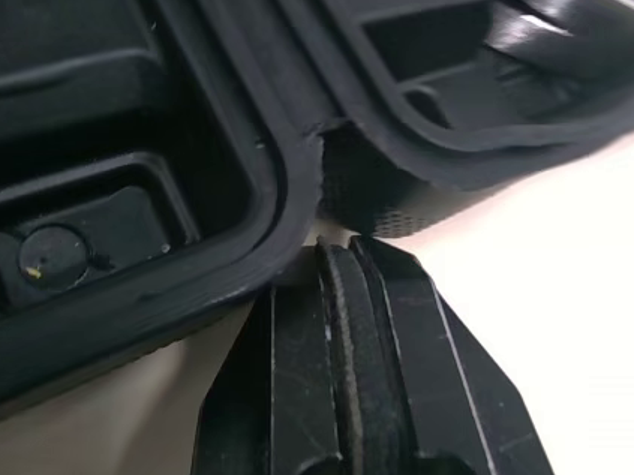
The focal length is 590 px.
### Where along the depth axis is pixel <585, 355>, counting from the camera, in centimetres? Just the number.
11.2

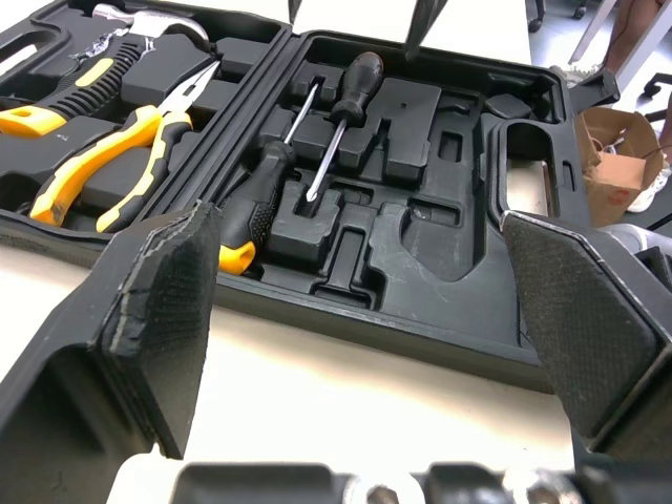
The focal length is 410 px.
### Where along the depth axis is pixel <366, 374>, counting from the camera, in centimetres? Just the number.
18.0

